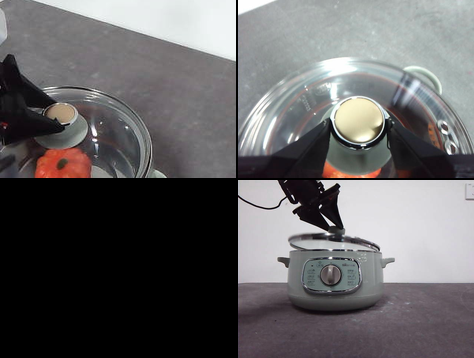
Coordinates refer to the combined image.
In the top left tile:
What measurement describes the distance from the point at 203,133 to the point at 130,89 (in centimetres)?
19.1

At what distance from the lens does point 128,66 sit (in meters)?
0.831

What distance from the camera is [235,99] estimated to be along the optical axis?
73.9cm

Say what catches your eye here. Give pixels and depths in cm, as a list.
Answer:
- lid [118, 136]: 57.4 cm
- orange pumpkin [63, 172]: 50.1 cm

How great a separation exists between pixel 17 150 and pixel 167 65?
1.357ft

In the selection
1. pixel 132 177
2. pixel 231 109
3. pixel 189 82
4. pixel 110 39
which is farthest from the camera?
pixel 110 39

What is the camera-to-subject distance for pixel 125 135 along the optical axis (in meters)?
0.558

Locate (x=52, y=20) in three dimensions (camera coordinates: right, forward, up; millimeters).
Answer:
(-177, 990, 185)

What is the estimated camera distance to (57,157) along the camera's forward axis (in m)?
0.514

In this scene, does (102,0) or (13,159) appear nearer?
(13,159)

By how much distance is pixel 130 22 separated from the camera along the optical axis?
37.09 inches

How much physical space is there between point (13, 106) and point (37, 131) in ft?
0.174

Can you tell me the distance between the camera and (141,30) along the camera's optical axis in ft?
3.077

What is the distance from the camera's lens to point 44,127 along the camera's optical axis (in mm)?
472

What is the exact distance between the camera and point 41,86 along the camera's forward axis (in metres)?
0.791

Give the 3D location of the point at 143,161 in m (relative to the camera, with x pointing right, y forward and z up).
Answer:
(0.034, 0.482, -0.099)

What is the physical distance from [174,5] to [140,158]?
46.8 centimetres

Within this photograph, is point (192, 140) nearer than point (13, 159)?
No
